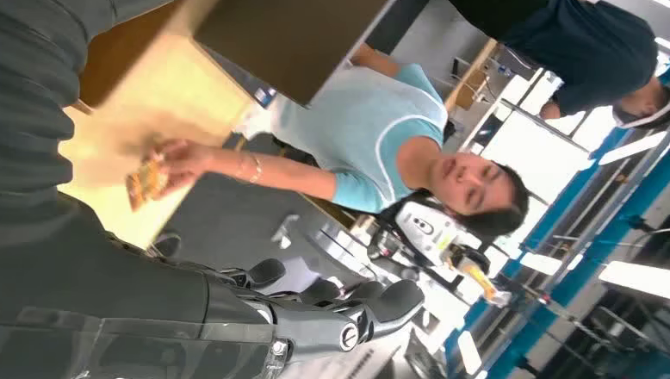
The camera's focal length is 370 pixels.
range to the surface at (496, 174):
824mm.
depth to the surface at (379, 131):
896mm.
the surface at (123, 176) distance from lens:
574mm.
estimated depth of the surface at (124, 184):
584mm.
